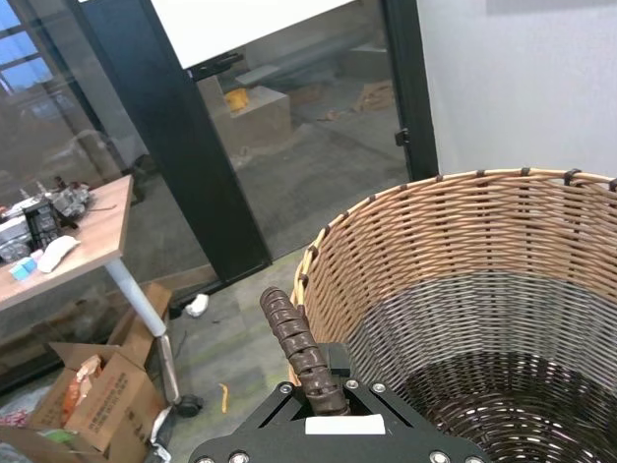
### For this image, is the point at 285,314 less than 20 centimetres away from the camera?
Yes

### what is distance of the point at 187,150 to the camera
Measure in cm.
Roughly 162.1 centimetres

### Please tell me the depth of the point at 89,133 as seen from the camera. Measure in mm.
Roughly 1483 millimetres

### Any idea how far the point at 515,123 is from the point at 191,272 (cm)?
Roughly 155.7 centimetres

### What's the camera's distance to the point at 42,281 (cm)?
Roughly 97.9 centimetres

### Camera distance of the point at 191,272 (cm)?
Roughly 187.7 centimetres

